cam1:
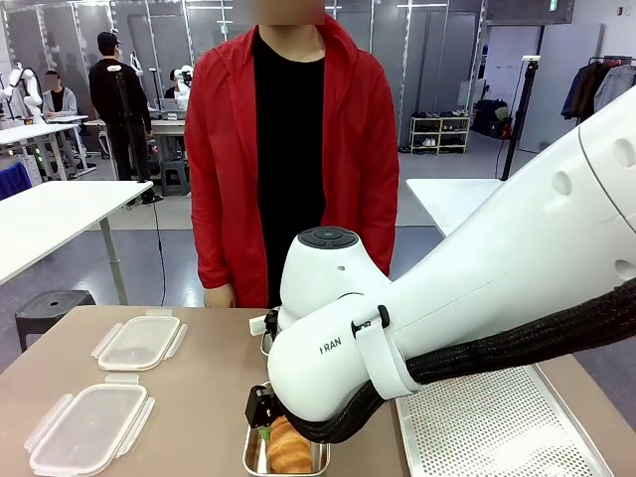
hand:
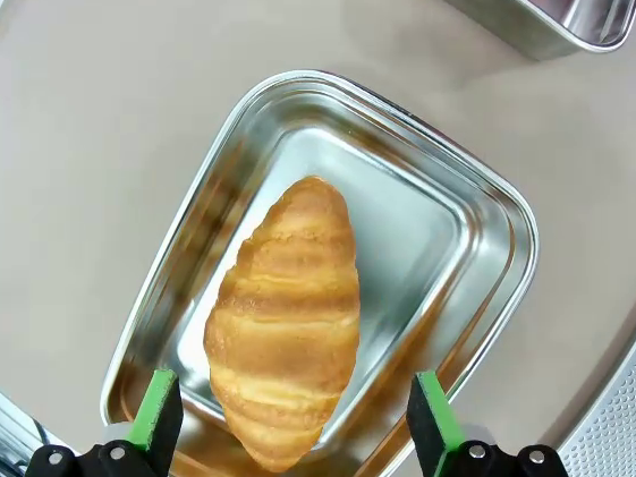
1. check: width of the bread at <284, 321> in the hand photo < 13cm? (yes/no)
Yes.
